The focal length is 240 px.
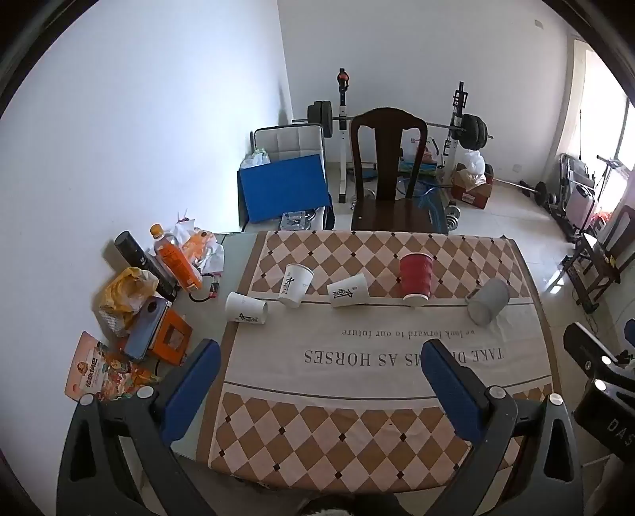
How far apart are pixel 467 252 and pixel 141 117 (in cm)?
103.7

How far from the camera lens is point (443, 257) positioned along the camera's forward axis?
25.32 inches

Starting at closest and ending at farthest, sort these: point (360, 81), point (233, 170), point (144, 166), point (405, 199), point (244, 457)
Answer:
point (244, 457)
point (144, 166)
point (233, 170)
point (405, 199)
point (360, 81)

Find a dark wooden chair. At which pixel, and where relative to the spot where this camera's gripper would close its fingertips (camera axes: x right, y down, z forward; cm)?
[387, 167], offset (37.5, -58.8, 108.1)

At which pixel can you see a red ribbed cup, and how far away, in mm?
[415, 279], 528 mm

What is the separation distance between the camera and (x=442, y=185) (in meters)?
1.954

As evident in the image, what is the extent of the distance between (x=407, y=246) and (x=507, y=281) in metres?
0.337

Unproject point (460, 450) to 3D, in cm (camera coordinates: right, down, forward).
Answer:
(28.7, 36.8, 32.8)

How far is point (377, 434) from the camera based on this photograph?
1.264 feet

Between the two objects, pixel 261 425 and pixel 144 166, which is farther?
pixel 144 166

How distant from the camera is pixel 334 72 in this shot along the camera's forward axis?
5.323 ft

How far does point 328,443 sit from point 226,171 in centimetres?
109.7

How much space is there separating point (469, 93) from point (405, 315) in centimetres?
230.7

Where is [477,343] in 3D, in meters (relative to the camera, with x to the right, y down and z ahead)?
(0.379, 0.177, 0.473)

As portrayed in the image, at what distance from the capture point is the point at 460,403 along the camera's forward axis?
0.073 meters

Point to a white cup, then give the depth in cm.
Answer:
(246, 309), 52.8 cm

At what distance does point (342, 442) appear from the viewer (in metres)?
0.382

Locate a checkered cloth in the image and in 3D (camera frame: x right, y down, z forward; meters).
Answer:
(357,429), at (0.076, 0.311, 0.397)

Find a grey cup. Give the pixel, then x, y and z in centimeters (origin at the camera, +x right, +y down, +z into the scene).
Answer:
[487, 301], at (38.5, 7.3, 45.7)

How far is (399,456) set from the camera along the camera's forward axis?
0.348 m

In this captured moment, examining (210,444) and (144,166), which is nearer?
(210,444)

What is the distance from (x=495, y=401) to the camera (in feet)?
0.204
